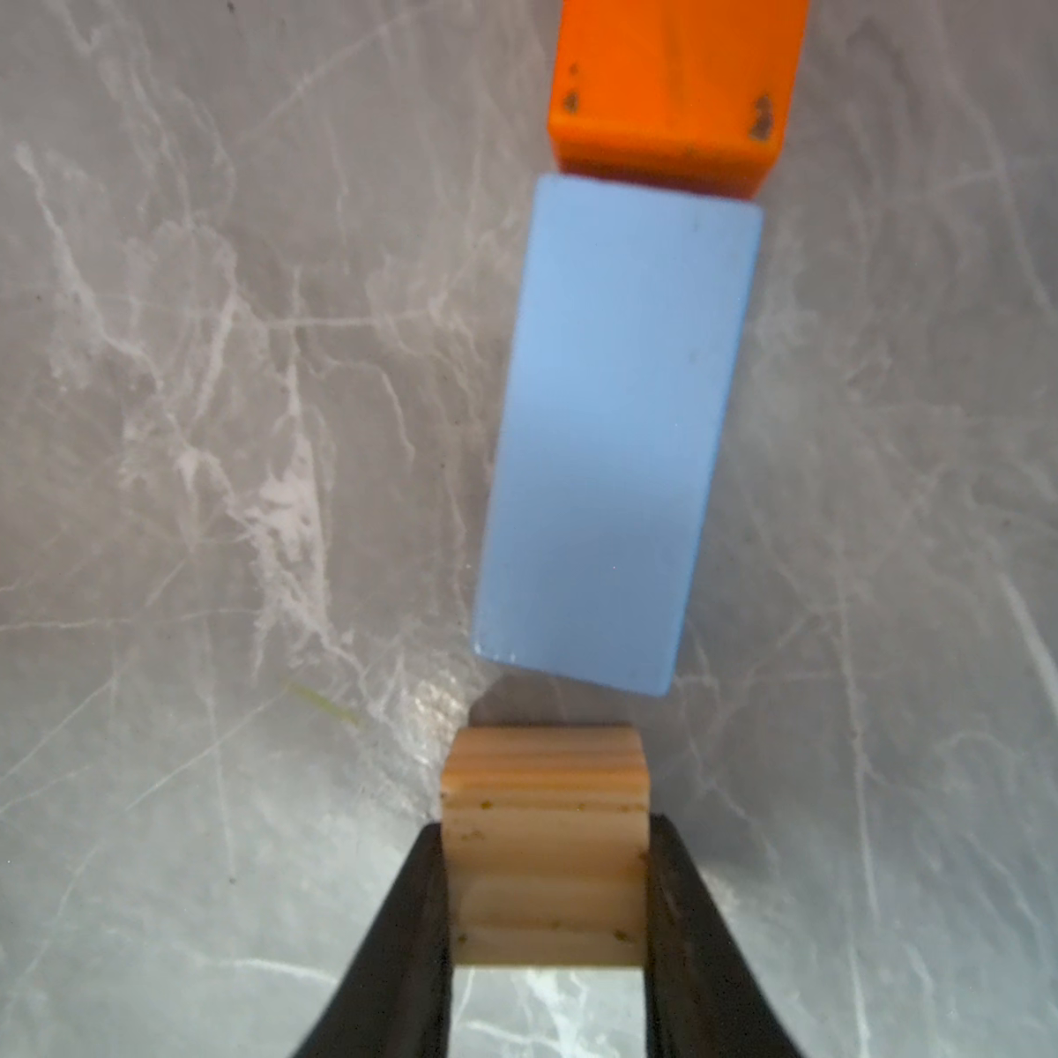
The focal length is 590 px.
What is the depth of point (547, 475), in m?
0.078
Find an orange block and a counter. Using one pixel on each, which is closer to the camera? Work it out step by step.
Orange block: pixel (674, 81), depth ≈ 7.0 cm
Counter: pixel (92, 460), depth ≈ 10.1 cm
Compare the depths: 7.0 < 10.1
Answer: orange block
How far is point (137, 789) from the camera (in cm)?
10.9
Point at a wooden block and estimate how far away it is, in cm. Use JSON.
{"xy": [541, 848], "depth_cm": 8.4}
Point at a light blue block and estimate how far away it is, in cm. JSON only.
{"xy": [616, 429], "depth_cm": 7.6}
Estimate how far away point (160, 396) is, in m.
0.098
